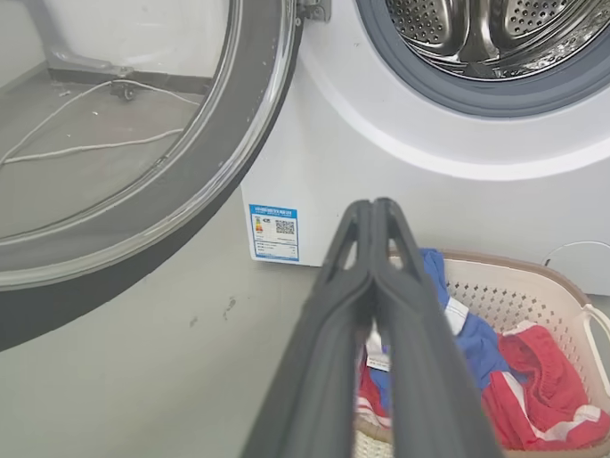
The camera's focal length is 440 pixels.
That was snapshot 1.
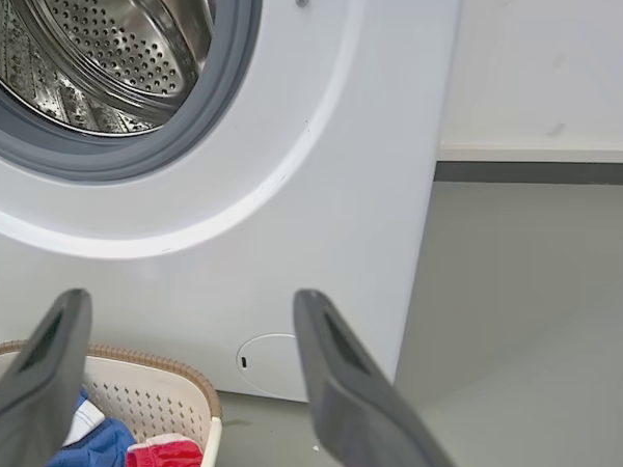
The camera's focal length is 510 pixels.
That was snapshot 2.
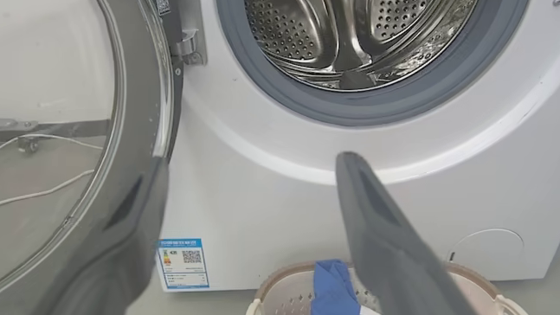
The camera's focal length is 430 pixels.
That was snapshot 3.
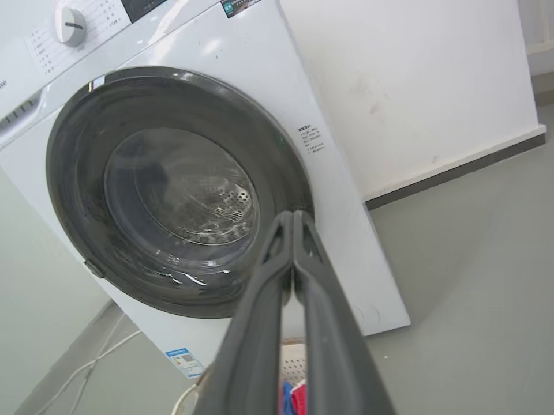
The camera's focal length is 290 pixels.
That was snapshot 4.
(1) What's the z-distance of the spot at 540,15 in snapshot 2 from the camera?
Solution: About 935 mm from the camera.
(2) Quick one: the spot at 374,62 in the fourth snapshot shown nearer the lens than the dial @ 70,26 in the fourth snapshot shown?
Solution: nope
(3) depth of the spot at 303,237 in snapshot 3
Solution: The spot at 303,237 in snapshot 3 sits about 619 mm away.
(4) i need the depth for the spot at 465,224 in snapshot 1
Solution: It's 581 mm away.
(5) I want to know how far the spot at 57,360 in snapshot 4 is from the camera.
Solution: Its depth is about 1141 mm.
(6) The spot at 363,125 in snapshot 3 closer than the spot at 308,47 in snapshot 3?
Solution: yep
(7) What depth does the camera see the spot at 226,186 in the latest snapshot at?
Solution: It's about 562 mm away.
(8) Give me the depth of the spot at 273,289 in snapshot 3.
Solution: The depth is 545 mm.
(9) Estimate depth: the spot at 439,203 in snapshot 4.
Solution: About 962 mm from the camera.
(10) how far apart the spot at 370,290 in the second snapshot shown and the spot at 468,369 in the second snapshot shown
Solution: approx 278 mm
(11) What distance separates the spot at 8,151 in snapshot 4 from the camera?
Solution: The spot at 8,151 in snapshot 4 sits about 534 mm away.
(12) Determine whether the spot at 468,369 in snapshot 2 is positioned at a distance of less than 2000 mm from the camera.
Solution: yep
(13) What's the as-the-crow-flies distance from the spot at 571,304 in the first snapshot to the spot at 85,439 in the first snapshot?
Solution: Roughly 593 mm.
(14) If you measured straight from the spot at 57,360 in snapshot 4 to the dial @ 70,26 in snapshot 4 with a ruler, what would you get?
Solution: Roughly 1277 mm in a straight line.
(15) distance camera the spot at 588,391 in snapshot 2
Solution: Around 683 mm.
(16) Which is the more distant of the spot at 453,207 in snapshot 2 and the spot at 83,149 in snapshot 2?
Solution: I'd go with the spot at 453,207 in snapshot 2.
